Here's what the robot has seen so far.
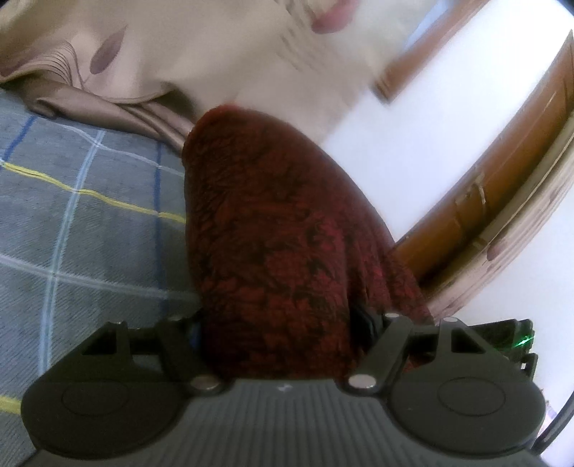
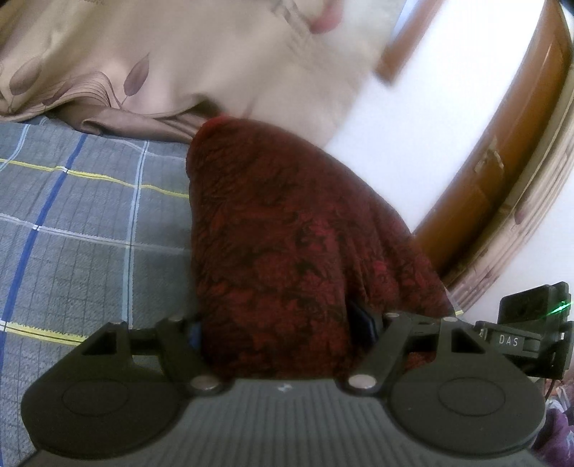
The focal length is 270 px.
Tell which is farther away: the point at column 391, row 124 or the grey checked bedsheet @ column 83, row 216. the point at column 391, row 124
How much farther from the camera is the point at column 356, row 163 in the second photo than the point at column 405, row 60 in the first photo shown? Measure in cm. 21.3 cm
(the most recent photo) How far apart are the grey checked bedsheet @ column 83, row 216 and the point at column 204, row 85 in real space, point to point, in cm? about 26.8 cm
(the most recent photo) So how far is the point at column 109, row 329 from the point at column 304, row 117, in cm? about 53.5 cm
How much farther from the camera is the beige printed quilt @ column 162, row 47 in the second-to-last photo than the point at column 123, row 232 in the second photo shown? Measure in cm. 5.7 cm
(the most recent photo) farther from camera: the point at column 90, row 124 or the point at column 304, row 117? the point at column 304, row 117
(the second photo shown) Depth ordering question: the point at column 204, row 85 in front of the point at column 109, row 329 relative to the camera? no
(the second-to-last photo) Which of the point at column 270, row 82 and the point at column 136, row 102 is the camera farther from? the point at column 270, row 82
